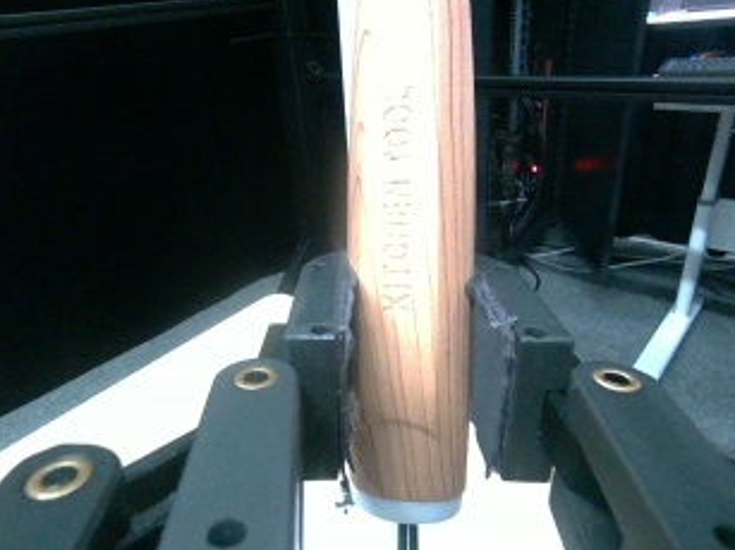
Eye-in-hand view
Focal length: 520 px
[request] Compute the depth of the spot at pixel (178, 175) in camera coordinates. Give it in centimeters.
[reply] Looks like 132.0 centimeters.
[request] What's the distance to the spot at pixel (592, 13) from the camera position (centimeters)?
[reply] It's 157.2 centimeters away.
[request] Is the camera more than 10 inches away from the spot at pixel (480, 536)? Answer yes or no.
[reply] yes
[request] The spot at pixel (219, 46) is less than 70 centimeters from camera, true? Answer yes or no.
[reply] no
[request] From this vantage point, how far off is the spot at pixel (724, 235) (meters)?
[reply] 1.451 meters.
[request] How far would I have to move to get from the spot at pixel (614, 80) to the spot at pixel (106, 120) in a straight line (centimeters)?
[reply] About 105.3 centimeters, straight-line.
